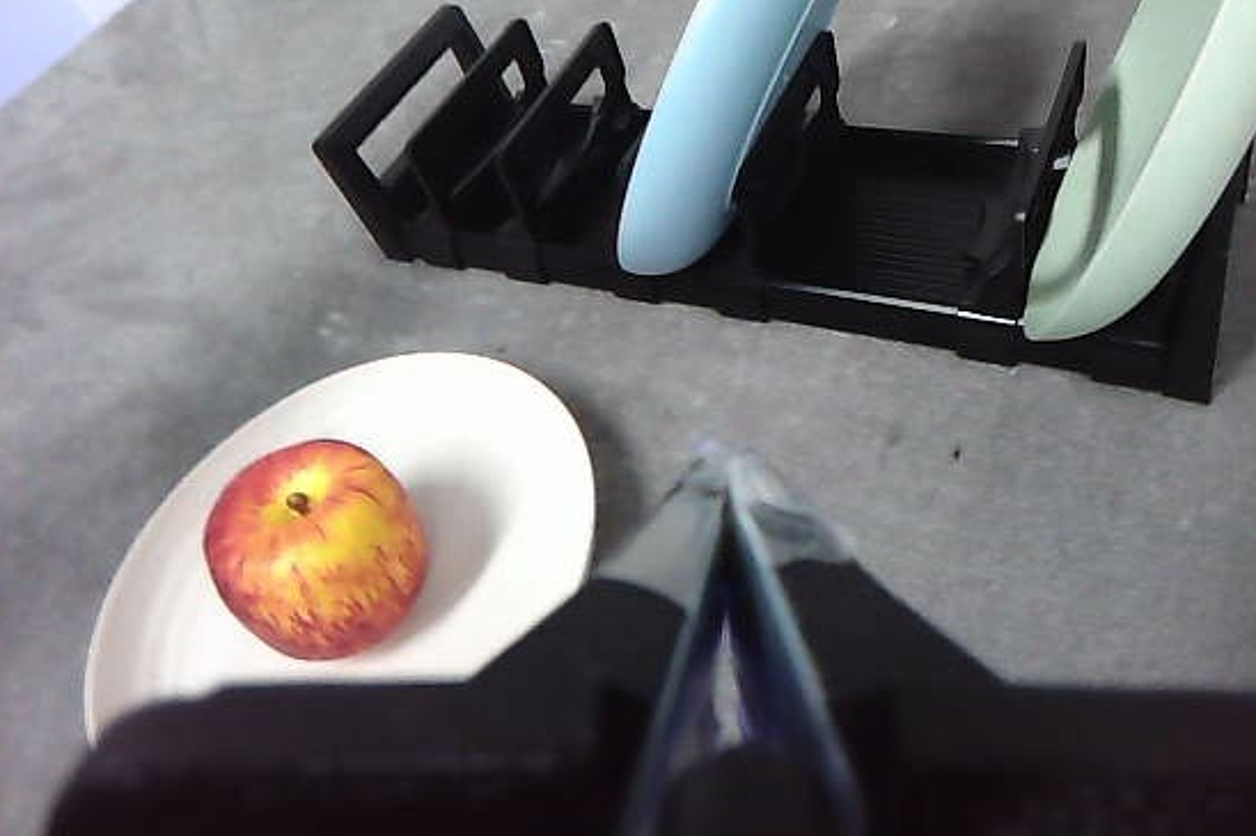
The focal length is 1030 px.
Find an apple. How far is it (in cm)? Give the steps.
Location: (315, 537)
Opposite edges: (240, 471), (396, 627)
Apparent span = sqrt((396 - 240)**2 + (627 - 471)**2) = 221 px
Physical span ~ 7.9 cm
Distance from the camera = focal length * physical span / apparent span = 1030 * 7.9 / 221 = 36.8 cm
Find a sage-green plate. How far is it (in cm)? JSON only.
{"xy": [1186, 90], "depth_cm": 25.9}
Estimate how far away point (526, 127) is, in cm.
46.8
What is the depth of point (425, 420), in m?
0.445
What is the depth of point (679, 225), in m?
0.379
